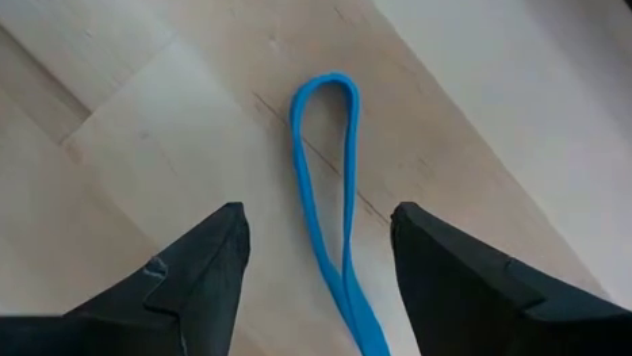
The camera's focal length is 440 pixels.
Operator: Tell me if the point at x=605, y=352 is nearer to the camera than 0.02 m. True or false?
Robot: false
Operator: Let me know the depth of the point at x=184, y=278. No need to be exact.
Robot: 7 cm
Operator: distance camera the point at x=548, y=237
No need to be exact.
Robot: 13 cm
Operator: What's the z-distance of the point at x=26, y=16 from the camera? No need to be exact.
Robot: 11 cm
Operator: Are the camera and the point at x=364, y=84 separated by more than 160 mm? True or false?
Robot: false
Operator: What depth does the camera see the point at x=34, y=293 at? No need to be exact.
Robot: 12 cm
